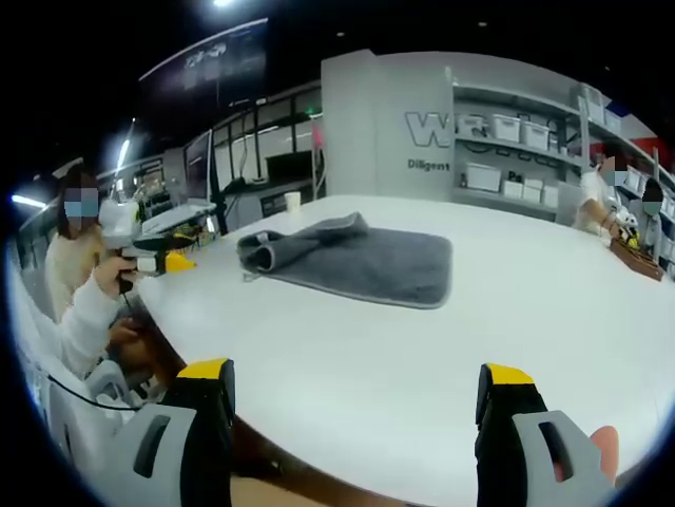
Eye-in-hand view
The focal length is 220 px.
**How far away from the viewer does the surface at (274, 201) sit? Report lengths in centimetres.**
roughly 246.5 centimetres

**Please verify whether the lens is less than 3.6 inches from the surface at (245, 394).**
no

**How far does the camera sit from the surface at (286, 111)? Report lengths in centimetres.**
roughly 326.0 centimetres

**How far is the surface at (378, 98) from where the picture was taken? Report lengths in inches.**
roughly 90.3 inches

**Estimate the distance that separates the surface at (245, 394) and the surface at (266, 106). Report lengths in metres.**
roughly 4.734 metres

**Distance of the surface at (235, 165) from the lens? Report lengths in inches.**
roughly 167.8 inches

